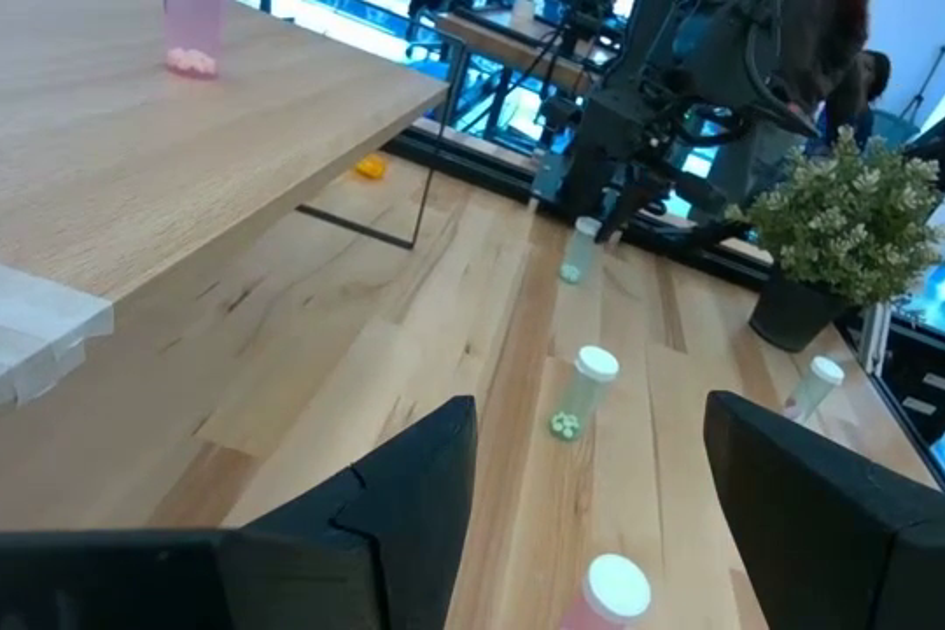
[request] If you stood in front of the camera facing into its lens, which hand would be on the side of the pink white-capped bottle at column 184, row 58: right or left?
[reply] Right.
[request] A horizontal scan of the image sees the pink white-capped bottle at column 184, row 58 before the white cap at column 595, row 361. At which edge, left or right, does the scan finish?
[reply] Right.
